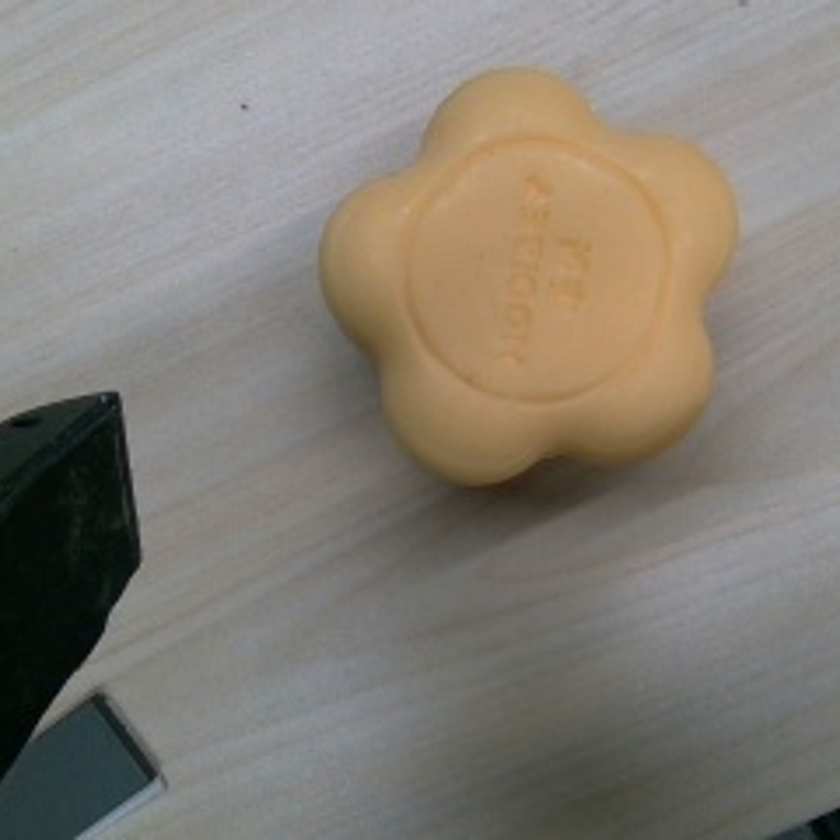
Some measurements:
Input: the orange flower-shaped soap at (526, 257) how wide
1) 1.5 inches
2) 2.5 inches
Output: 2
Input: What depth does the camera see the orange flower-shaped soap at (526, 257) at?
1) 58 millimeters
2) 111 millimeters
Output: 2
